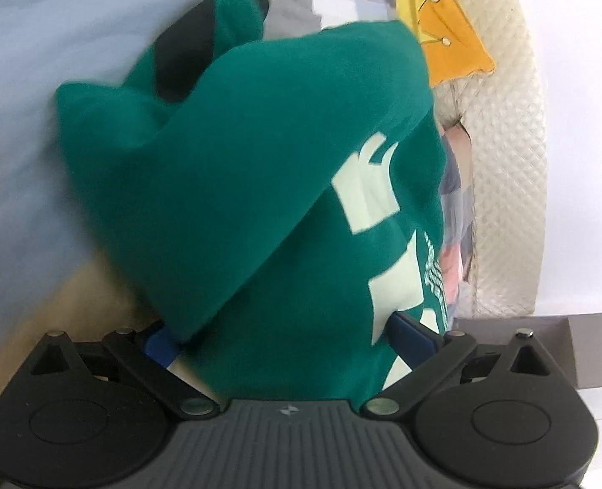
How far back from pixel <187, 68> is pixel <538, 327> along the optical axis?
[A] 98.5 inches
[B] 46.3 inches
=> B
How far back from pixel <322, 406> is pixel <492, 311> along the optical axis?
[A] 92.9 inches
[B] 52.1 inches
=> B
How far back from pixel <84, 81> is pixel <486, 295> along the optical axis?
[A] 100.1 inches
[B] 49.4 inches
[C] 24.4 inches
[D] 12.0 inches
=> B
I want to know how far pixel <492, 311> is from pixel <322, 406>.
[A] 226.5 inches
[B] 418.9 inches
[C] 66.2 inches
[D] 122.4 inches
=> C
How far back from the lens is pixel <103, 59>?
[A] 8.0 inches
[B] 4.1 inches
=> B
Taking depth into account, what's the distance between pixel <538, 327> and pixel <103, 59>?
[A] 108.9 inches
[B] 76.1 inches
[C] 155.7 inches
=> B
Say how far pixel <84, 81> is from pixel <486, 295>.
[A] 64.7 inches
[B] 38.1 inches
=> A
